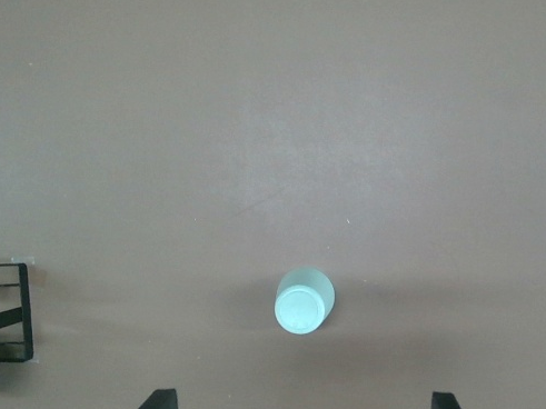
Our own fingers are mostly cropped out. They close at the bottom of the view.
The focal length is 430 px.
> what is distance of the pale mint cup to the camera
Relative to the camera, the pale mint cup sits at a depth of 47.9 centimetres.
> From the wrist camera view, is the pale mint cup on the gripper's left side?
Yes.
